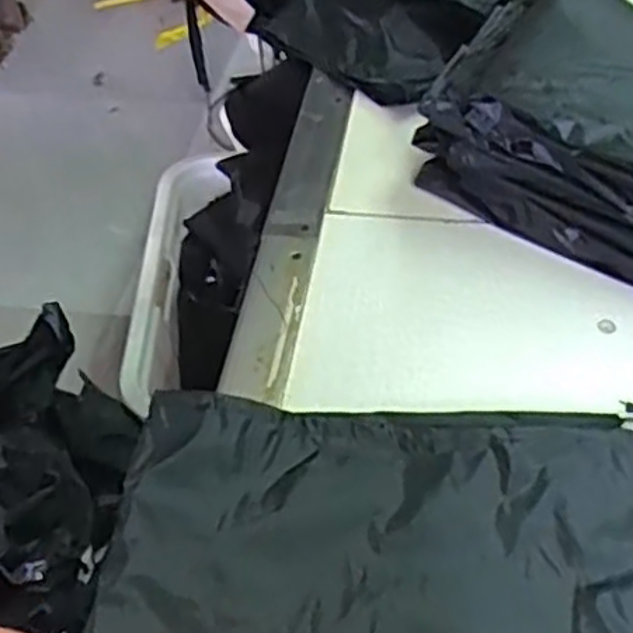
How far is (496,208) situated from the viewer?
717 mm

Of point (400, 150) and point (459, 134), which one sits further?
point (400, 150)

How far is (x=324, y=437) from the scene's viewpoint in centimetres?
57.3

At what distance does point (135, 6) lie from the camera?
2721 mm

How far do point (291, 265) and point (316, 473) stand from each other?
0.206m

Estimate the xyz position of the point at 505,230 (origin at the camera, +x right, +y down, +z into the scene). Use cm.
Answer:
(16.8, -7.6, 71.1)

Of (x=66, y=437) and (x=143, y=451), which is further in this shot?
(x=66, y=437)

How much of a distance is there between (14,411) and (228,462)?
0.716m

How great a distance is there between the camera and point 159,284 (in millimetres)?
1429

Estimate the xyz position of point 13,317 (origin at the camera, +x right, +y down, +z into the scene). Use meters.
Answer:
(-0.689, 0.001, 1.898)

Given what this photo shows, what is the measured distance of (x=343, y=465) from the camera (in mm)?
559

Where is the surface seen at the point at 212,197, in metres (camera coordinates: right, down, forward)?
(-0.187, -0.216, 1.471)

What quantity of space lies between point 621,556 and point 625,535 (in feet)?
0.046

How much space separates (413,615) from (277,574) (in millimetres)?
85

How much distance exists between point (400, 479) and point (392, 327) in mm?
136

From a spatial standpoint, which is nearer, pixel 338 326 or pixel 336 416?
pixel 336 416

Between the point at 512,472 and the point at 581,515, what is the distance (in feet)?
0.165

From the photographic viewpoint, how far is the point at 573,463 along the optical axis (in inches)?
21.34

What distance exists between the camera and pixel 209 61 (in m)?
2.519

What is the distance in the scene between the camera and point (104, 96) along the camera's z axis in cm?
245.0

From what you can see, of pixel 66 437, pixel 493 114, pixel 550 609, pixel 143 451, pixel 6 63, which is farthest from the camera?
pixel 6 63

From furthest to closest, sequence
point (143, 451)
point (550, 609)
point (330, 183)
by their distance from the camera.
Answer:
point (330, 183) → point (143, 451) → point (550, 609)

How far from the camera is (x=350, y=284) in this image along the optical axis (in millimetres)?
687
